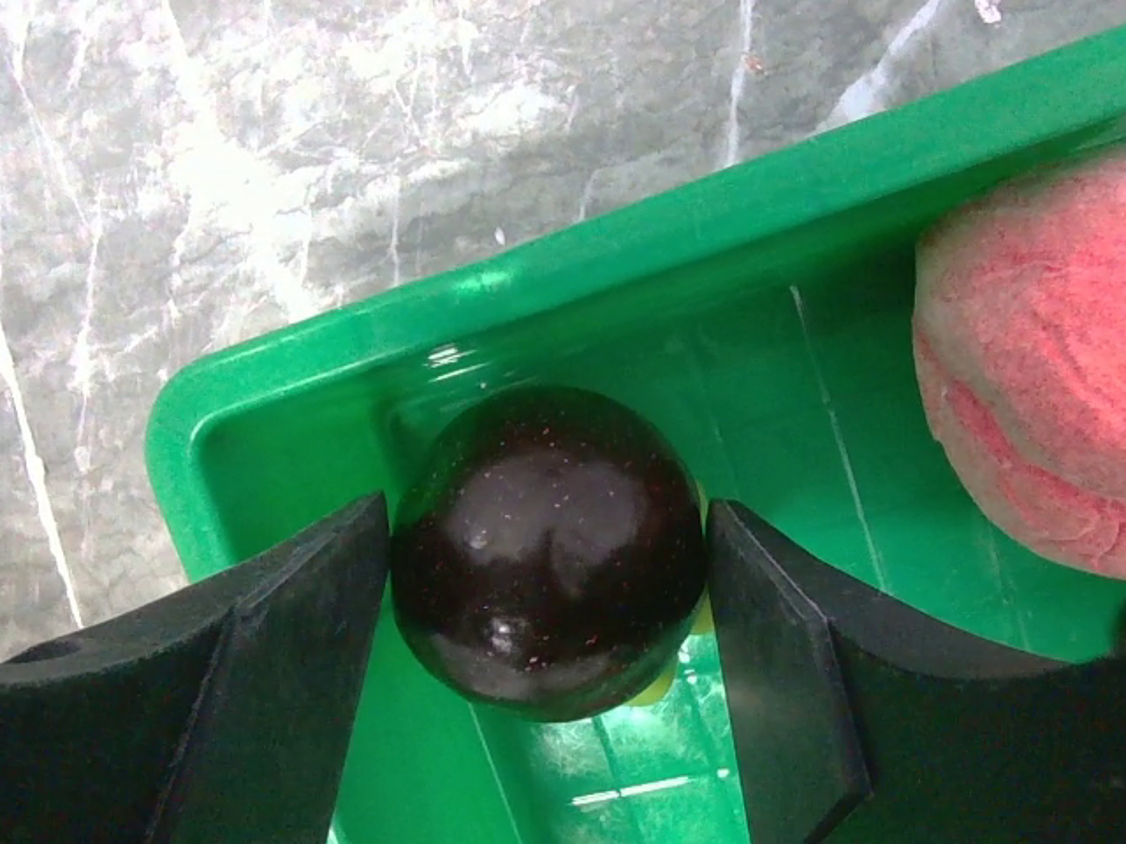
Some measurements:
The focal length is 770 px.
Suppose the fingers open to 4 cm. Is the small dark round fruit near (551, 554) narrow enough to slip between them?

No.

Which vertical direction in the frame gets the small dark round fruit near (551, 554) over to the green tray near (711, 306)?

Up.

